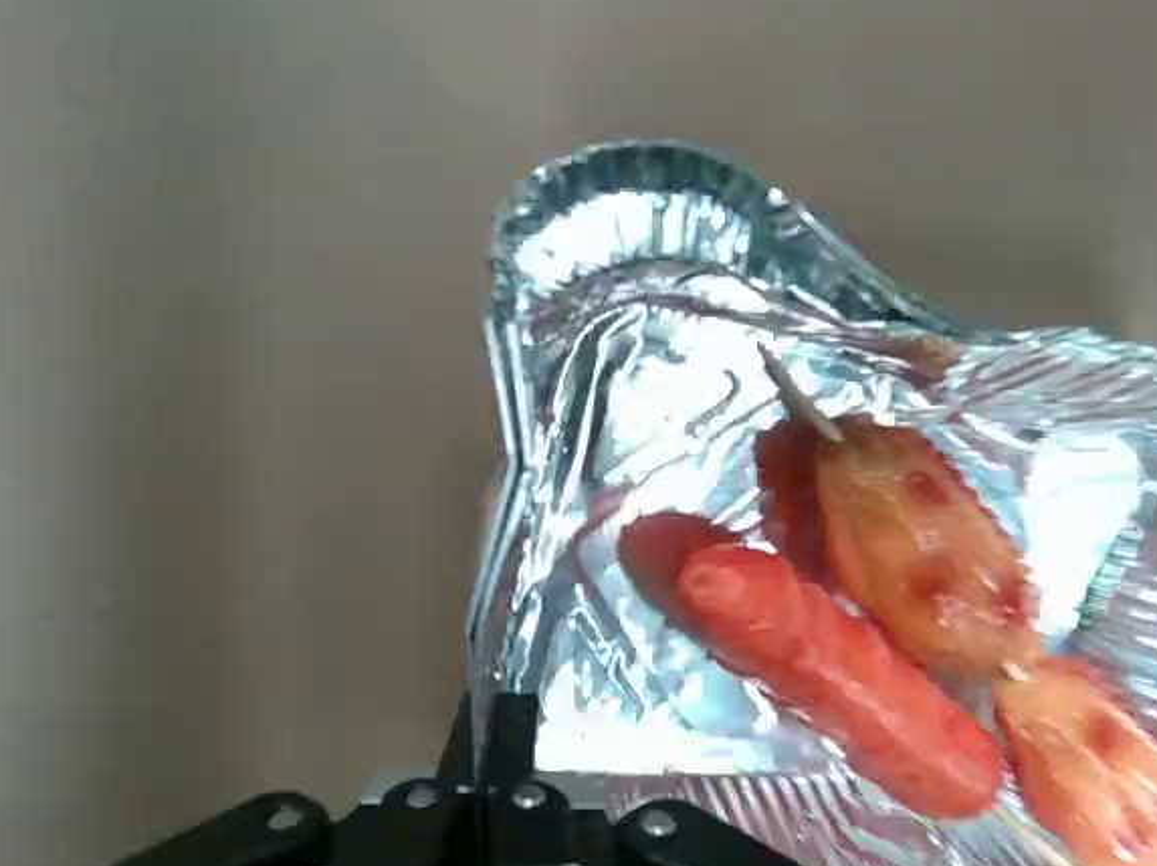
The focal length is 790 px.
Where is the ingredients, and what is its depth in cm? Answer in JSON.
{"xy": [836, 614], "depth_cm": 16.0}
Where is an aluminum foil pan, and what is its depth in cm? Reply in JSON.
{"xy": [643, 251], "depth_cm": 16.6}
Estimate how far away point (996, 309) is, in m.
0.20
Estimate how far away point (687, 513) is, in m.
0.17
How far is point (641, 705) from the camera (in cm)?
16.4
